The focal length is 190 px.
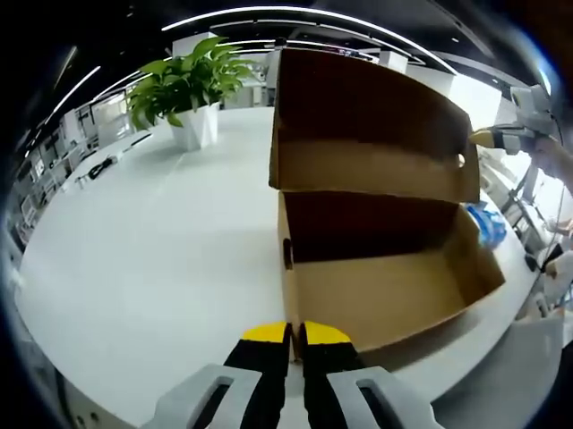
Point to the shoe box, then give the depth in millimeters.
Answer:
(385, 286), 211 millimeters

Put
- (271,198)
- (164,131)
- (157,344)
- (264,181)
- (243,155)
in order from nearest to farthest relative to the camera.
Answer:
(157,344) < (271,198) < (264,181) < (243,155) < (164,131)

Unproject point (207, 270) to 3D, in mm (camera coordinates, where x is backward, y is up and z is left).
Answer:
(-223, -44, 115)

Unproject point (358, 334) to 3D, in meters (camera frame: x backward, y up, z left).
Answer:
(-0.173, -0.104, -0.065)

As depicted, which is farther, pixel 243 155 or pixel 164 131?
pixel 164 131

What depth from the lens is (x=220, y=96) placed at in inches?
15.27

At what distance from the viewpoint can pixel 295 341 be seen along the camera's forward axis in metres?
0.101

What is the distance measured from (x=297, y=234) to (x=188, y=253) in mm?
156

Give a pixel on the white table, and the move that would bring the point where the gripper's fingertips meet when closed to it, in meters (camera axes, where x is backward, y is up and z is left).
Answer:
[152,250], offset (-0.106, 0.028, 0.219)

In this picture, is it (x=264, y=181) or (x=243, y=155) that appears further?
(x=243, y=155)

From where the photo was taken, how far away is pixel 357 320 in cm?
18.4

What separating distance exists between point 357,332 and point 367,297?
1.75 inches

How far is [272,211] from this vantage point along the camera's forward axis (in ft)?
0.990

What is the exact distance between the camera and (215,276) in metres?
0.219

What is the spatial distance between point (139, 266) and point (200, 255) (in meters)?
0.109

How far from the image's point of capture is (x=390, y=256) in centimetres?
24.2

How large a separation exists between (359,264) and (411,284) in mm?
80

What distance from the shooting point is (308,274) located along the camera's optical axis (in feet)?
0.712

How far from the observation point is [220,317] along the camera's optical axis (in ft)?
0.612
